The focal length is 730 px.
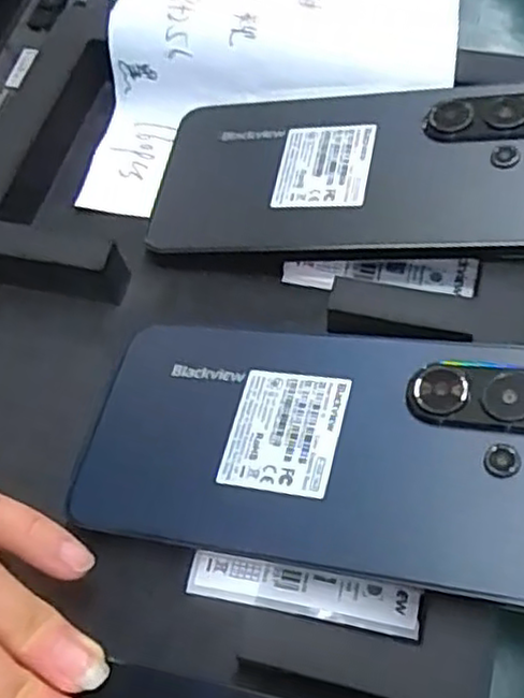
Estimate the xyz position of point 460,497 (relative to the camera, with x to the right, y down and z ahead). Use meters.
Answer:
(0.055, 0.041, 0.200)

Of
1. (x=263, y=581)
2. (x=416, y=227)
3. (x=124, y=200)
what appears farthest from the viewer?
(x=124, y=200)

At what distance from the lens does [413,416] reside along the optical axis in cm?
21.7

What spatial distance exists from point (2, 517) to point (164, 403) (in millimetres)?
62

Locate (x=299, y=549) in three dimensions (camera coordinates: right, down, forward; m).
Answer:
(0.011, 0.057, 0.206)

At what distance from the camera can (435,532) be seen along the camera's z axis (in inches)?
7.74

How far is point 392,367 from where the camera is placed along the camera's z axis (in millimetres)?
228

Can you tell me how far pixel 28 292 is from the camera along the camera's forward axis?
0.292 meters

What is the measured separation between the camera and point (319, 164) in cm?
28.0

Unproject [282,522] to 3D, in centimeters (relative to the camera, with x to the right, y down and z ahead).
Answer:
(0.6, 5.1, 21.2)

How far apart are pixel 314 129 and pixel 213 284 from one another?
72 mm

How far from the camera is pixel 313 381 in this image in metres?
0.233

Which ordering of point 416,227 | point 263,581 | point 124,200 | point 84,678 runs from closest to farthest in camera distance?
point 84,678
point 263,581
point 416,227
point 124,200

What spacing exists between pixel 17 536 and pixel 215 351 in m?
0.085

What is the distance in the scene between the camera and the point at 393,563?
19.5 cm

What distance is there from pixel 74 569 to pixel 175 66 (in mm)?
214

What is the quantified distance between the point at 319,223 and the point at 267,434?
0.083 m

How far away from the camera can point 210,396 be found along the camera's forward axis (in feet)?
0.805

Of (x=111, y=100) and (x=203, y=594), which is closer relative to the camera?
(x=203, y=594)

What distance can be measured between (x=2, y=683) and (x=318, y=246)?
167mm

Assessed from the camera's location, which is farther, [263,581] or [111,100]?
[111,100]

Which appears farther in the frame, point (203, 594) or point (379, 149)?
point (379, 149)

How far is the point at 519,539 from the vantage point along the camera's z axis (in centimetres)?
18.9
